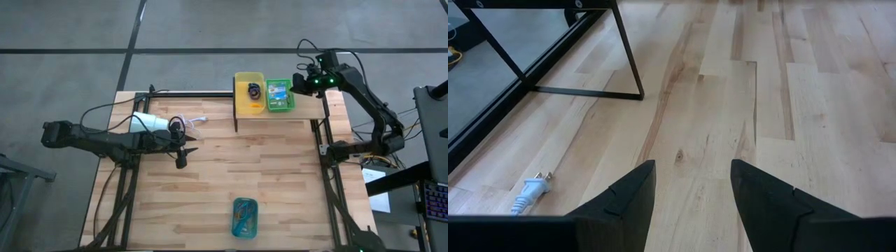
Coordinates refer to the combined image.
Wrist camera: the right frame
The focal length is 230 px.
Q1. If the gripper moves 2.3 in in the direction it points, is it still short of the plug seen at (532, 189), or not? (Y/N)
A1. Y

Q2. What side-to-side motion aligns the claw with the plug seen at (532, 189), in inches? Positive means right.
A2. -6.1

